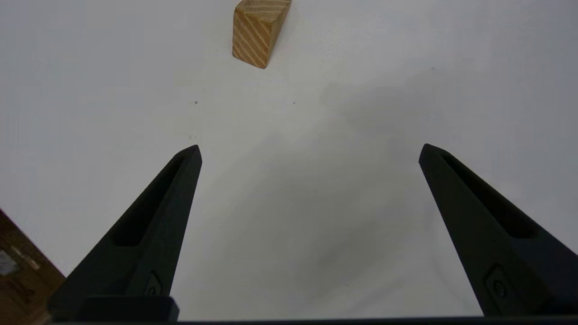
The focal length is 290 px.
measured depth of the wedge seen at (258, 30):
17.2 centimeters
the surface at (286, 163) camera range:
20.6 centimeters
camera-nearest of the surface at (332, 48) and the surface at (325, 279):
the surface at (332, 48)
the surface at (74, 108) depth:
21.6 centimeters
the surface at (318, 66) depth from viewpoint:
19.1 centimeters
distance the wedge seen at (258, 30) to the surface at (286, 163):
8.7 centimeters
